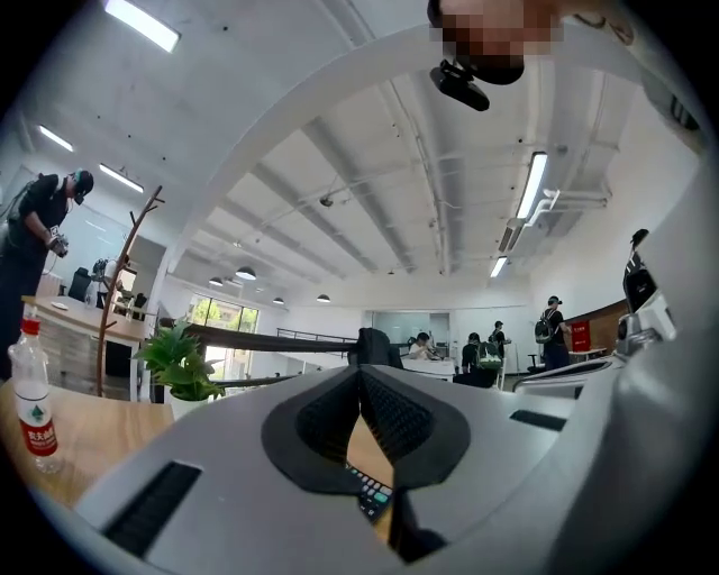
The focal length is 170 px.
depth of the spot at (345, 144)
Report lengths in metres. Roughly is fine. 2.2 metres
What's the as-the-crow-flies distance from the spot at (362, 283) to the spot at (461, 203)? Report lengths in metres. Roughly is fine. 4.5 metres
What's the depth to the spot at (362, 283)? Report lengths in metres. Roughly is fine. 6.6 metres
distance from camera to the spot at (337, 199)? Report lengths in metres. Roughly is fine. 3.2 metres
